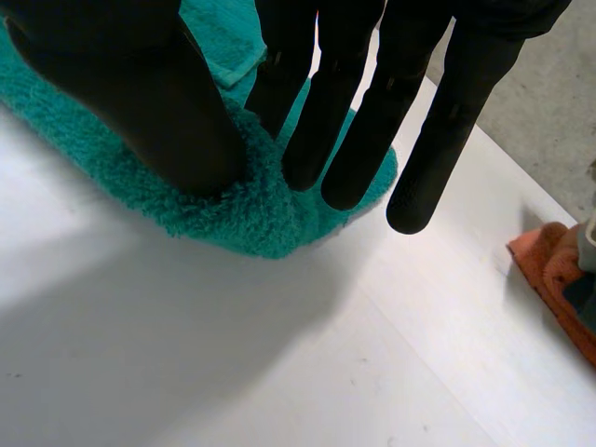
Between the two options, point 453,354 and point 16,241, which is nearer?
point 16,241

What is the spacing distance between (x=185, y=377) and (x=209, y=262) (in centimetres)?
4.6

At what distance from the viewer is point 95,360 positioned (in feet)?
0.393

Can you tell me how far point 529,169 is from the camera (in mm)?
586

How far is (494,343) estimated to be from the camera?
22.8 centimetres

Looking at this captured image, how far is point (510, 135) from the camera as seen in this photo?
591 mm

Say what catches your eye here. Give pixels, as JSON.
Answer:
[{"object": "towel", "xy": [242, 215]}]

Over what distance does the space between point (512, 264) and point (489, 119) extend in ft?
1.301

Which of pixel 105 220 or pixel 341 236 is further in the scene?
pixel 341 236

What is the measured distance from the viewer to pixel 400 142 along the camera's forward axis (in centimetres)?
36.2

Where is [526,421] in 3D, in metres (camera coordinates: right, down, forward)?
(0.133, 0.115, 0.208)

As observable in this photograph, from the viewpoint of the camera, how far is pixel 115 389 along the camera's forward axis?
11.9 cm

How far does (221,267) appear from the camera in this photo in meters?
0.158

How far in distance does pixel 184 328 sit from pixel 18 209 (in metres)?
0.073

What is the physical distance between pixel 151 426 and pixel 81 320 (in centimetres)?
4.2

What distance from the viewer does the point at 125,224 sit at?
0.482 ft

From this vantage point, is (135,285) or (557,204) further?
(557,204)

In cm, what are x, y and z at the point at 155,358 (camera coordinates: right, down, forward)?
(-4.9, 4.9, 12.9)
